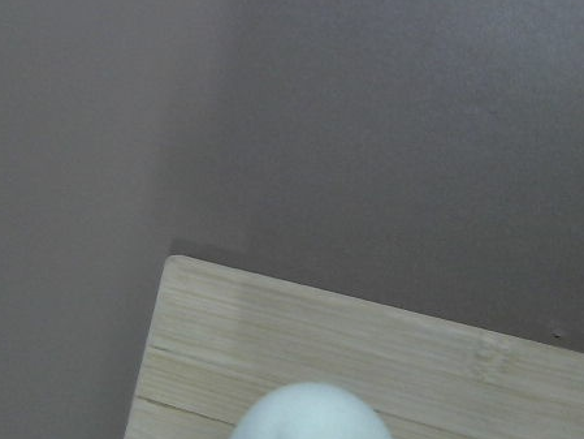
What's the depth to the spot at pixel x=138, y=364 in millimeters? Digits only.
290

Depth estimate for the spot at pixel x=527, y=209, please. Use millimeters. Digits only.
273

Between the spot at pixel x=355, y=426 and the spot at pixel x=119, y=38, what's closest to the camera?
spot at pixel x=355, y=426

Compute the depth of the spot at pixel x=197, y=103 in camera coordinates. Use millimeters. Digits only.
293

